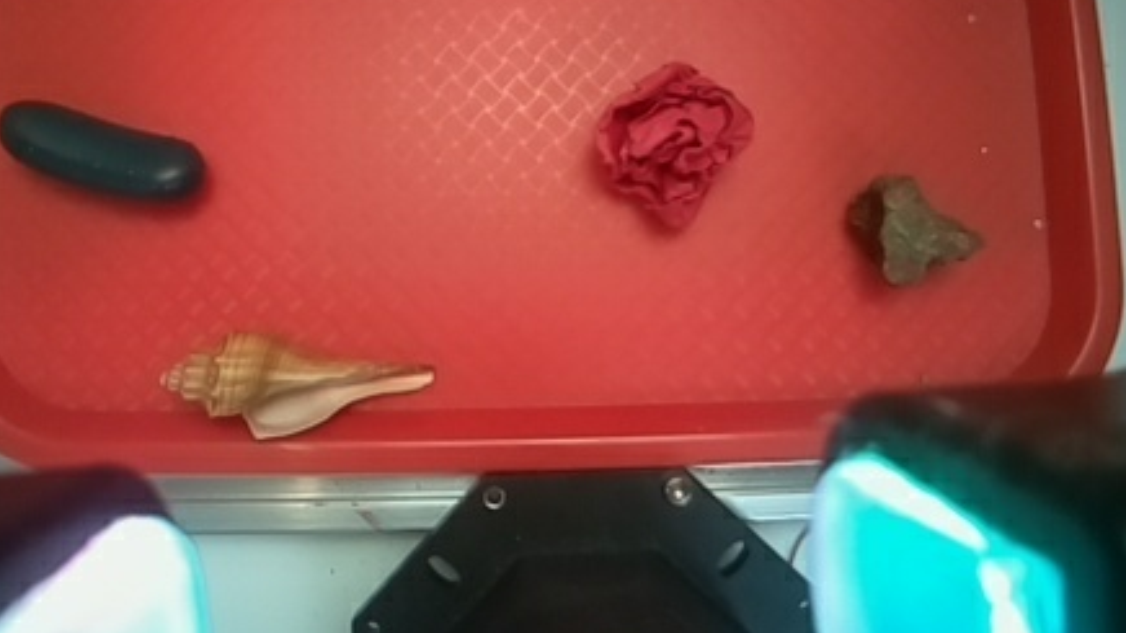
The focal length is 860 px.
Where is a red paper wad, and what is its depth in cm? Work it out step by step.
Position in the image: (672, 145)
Edge pixels: (623, 200), (710, 81)
Apparent span = √((710 - 623)² + (200 - 81)²) = 147 px
Physical span ≈ 4.7 cm
Depth = focal length · physical span / apparent span = 860 · 4.7 / 147 = 27.5 cm
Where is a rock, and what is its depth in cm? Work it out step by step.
Position in the image: (910, 231)
Edge pixels: (863, 189), (942, 268)
Apparent span = √((942 - 863)² + (268 - 189)²) = 112 px
Physical span ≈ 3.6 cm
Depth = focal length · physical span / apparent span = 860 · 3.6 / 112 = 27.6 cm
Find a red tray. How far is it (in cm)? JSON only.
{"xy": [504, 430], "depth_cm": 27.8}
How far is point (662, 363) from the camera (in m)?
0.29
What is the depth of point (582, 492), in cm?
26.9
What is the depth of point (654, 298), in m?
0.29
